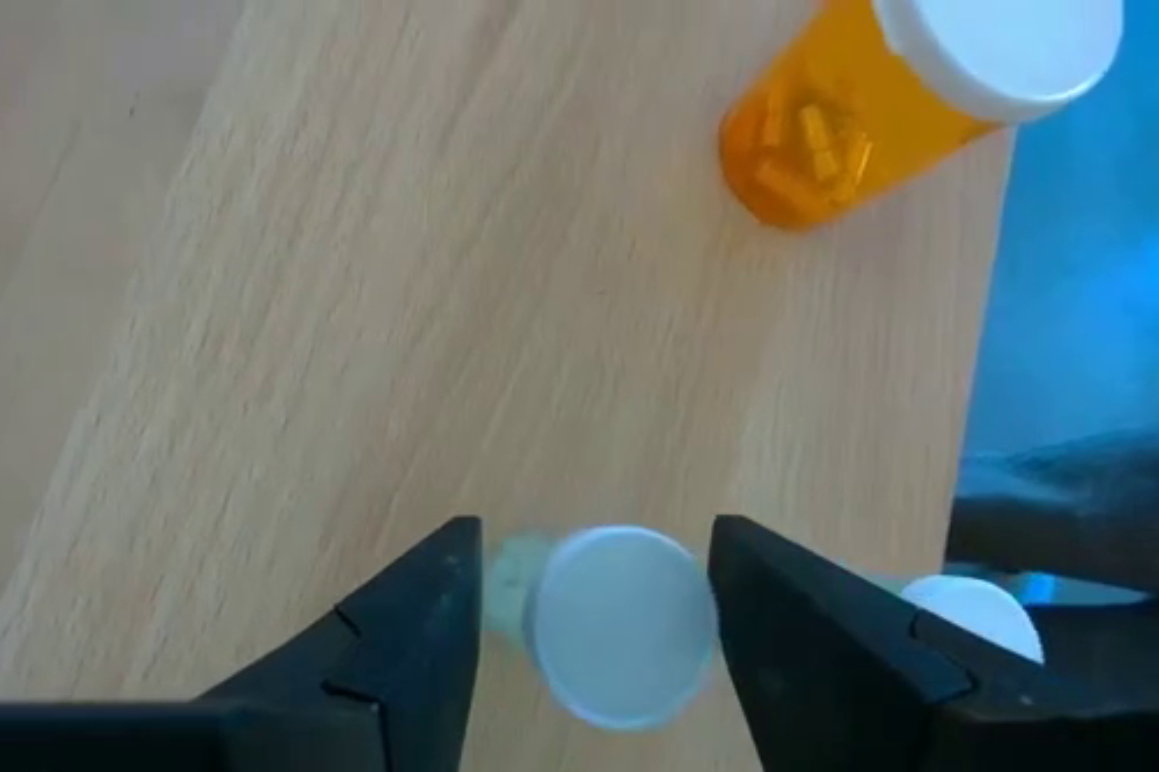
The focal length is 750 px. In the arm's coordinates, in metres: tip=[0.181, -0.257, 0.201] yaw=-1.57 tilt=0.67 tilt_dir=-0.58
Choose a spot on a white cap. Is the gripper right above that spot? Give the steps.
White cap: at (617, 624)
Where the gripper would land: (588, 558)
Offset right in the picture ≈ -0.003 m
Offset up in the picture ≈ -0.009 m
Picture right, in the arm's axes = (cos(yaw), sin(yaw)) = (cos(-1.57), sin(-1.57)) = (0.001, -1.000)
Picture up, in the arm's axes = (-sin(yaw), cos(yaw)) = (1.000, 0.001)
Move = offset right * picture right + offset up * picture up = -0.003 * (0.001, -1.000) + (-0.009) * (1.000, 0.001) = (-0.009, 0.003) m
Goal = tip + move = (0.181, -0.257) + (-0.009, 0.003) = (0.172, -0.254) m
Distance to move = sqrt((-0.009)^2 + 0.003^2) = 0.009 m
Lined up (within 0.02 m)? 0.009 < 0.02, so yes
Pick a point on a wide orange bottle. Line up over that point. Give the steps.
Wide orange bottle: at (884, 105)
Where the gripper would land: (588, 558)
Offset right in the picture ≈ 0.057 m
Offset up in the picture ≈ 0.082 m
Picture right, in the arm's axes = (cos(yaw), sin(yaw)) = (cos(-1.57), sin(-1.57)) = (0.001, -1.000)
Picture up, in the arm's axes = (-sin(yaw), cos(yaw)) = (1.000, 0.001)
Move = offset right * picture right + offset up * picture up = 0.057 * (0.001, -1.000) + 0.082 * (1.000, 0.001) = (0.082, -0.057) m
Goal = tip + move = (0.181, -0.257) + (0.082, -0.057) = (0.263, -0.314) m
Distance to move = sqrt(0.082^2 + (-0.057)^2) = 0.100 m
Lined up before the move (within 0.02 m)? 0.100 >= 0.02, so no
